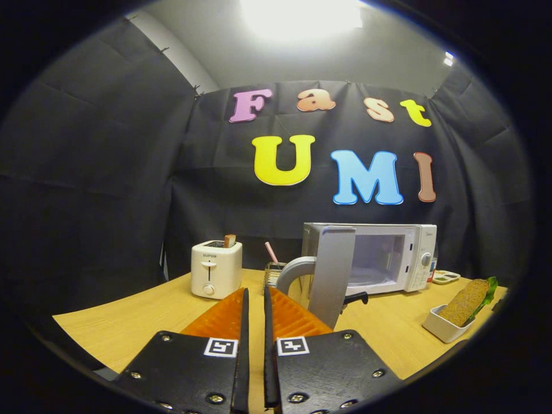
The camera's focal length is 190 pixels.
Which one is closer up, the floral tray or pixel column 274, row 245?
I can't tell, because I don't see any floral tray.
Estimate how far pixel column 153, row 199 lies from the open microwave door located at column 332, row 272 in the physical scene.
35.3 in.
